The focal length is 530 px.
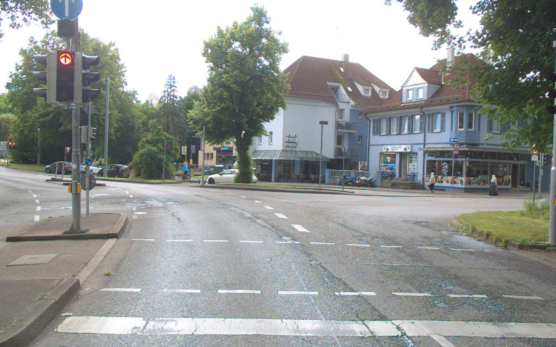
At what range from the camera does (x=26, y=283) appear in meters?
5.92

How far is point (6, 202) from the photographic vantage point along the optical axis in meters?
19.1

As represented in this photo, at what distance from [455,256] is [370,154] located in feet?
150

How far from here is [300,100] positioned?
187 feet

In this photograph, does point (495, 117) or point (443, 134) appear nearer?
point (495, 117)

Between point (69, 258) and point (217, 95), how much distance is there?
2723 centimetres

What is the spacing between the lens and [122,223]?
38.6 feet

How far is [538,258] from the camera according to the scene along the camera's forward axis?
31.2 ft

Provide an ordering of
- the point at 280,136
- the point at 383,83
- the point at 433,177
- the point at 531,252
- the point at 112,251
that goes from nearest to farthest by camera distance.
the point at 112,251 < the point at 531,252 < the point at 433,177 < the point at 280,136 < the point at 383,83

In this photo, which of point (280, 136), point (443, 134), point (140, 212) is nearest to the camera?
point (140, 212)

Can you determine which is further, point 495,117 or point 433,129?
point 433,129

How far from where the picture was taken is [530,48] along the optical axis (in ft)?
47.1

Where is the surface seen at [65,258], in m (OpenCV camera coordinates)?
(-3.26, 1.24, 8.10)

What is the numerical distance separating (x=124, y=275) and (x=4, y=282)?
4.94 feet

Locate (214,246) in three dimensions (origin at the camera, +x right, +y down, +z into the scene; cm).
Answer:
(-116, 127, 969)

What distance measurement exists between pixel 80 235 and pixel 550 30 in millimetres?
11908

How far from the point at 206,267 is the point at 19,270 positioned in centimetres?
255

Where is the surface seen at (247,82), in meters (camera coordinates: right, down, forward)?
(-2.16, -6.06, 36.67)

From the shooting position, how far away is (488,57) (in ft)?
58.2

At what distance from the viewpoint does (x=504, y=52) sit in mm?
17288

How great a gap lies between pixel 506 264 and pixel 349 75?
57178mm

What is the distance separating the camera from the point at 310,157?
58000mm

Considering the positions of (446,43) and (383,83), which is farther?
(383,83)
